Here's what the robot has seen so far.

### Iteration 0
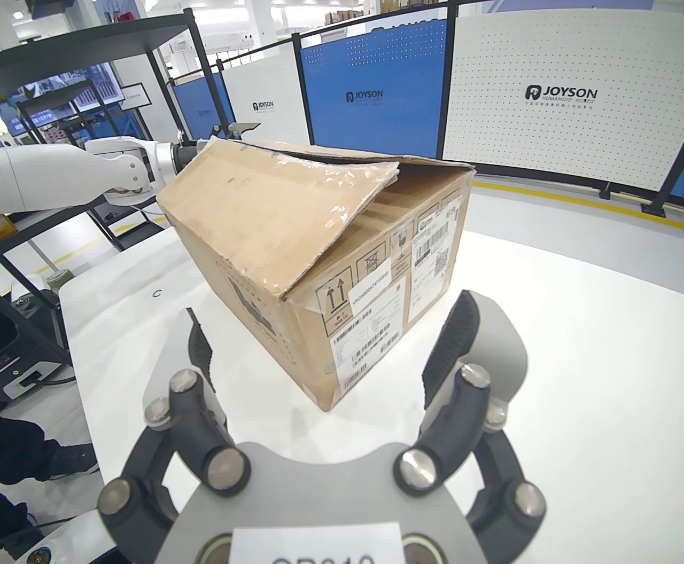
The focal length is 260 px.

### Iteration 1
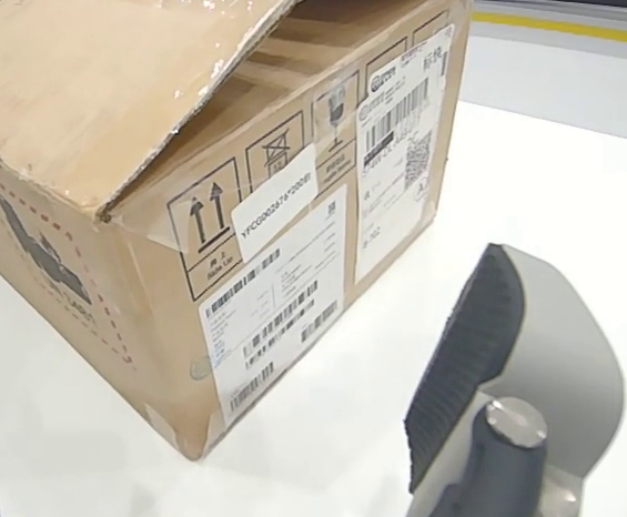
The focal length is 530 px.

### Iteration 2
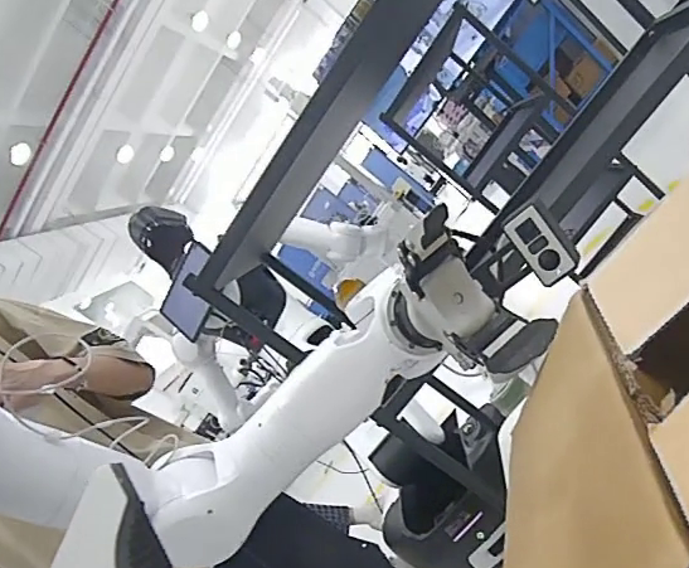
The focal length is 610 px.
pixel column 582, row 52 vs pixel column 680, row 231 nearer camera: pixel column 680, row 231
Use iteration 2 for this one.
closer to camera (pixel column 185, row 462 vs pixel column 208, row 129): pixel column 185, row 462
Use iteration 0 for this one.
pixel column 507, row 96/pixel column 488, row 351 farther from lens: pixel column 507, row 96
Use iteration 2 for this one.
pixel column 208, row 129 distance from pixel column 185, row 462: 5668 mm
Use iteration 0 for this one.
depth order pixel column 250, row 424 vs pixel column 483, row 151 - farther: pixel column 483, row 151
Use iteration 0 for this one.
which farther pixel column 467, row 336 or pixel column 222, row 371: pixel column 222, row 371
